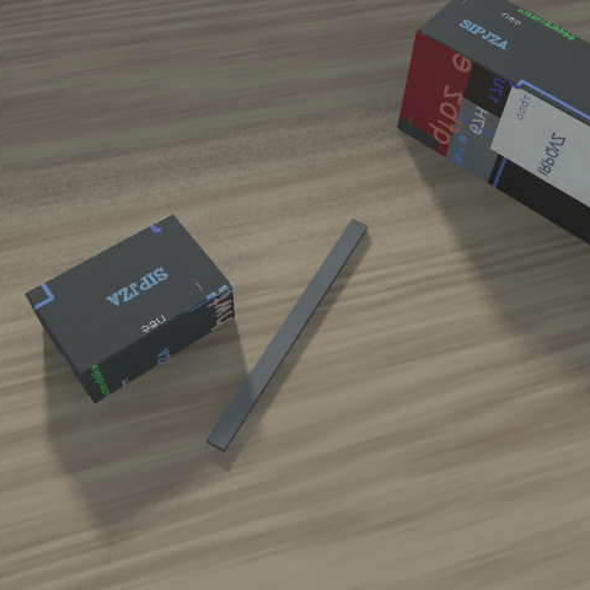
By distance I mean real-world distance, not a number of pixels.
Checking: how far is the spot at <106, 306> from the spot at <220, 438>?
0.082 m
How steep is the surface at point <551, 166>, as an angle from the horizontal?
90 deg
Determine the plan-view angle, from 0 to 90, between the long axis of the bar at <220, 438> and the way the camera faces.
27 deg
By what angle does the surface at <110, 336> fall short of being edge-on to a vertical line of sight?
90 deg
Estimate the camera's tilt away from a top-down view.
32 deg
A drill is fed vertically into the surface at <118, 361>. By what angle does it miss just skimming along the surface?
0 deg
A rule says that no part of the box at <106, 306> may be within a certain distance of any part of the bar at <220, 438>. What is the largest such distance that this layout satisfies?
0.024 m
